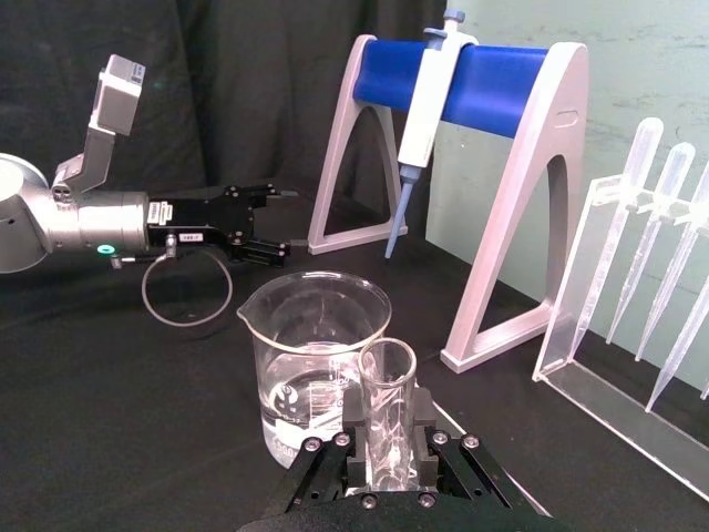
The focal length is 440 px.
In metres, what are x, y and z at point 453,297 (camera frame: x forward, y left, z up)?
(0.526, -0.120, -0.037)

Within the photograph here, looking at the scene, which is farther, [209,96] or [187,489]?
[209,96]

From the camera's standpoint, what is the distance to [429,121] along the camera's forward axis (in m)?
0.404

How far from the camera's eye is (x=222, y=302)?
492mm

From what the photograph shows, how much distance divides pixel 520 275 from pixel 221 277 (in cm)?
62.2

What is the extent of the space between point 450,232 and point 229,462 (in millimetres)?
819

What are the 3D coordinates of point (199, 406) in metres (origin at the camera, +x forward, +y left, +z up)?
(0.361, 0.128, -0.116)

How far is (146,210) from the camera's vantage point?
1.324 ft

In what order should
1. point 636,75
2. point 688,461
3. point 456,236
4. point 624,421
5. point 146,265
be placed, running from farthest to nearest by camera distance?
point 456,236 → point 636,75 → point 146,265 → point 624,421 → point 688,461

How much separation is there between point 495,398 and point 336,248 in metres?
0.319

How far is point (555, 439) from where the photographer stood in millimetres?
344

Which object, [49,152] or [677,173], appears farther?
[49,152]

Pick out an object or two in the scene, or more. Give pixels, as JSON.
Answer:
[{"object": "beaker", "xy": [316, 355]}, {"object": "test tube", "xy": [388, 388]}]

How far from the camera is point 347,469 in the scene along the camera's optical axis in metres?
0.134

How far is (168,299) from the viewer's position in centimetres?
49.3

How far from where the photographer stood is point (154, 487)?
297mm

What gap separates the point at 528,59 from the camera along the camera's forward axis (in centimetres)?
34.2

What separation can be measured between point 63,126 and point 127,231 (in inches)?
17.27
